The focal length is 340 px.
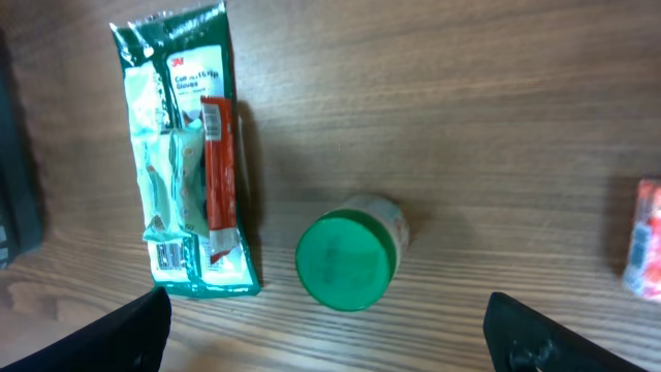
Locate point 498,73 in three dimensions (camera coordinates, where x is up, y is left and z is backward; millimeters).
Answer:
(80, -123, -238)

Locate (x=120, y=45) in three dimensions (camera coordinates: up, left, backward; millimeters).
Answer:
(149, 221, -354)

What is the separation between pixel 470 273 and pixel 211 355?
317 millimetres

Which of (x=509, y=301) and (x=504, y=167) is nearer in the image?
(x=509, y=301)

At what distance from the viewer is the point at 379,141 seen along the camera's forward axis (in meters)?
0.279

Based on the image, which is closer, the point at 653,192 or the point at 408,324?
the point at 653,192

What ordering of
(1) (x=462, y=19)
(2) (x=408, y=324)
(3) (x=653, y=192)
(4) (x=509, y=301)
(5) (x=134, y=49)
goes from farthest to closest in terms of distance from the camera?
(5) (x=134, y=49) → (2) (x=408, y=324) → (1) (x=462, y=19) → (3) (x=653, y=192) → (4) (x=509, y=301)

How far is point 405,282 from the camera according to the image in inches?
11.48

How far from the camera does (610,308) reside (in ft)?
0.778

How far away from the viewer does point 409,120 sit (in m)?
0.267

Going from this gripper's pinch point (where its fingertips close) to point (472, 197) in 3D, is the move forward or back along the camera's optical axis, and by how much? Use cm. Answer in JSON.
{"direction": "forward", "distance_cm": 16.4}

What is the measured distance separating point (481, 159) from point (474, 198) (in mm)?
31

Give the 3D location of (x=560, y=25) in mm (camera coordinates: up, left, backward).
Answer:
(107, -155, -220)

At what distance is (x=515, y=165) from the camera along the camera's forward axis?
0.244m

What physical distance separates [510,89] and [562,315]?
0.569 ft

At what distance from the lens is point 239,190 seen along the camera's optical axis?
1.120 ft

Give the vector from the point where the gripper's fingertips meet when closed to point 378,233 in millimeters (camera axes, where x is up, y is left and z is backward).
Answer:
(5, -33, -117)

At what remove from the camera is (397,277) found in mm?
294

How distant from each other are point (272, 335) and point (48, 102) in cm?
41.5

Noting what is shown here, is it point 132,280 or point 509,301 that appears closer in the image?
point 509,301

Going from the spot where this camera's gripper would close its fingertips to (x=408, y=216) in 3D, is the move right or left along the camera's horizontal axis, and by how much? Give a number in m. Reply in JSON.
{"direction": "right", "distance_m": 0.068}

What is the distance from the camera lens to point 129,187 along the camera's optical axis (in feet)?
1.321

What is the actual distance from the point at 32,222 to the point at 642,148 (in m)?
0.683

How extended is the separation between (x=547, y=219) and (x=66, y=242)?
0.581m

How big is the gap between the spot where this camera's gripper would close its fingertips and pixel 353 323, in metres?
0.245

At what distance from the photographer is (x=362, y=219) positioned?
215mm

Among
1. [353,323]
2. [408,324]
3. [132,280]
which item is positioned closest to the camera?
[408,324]
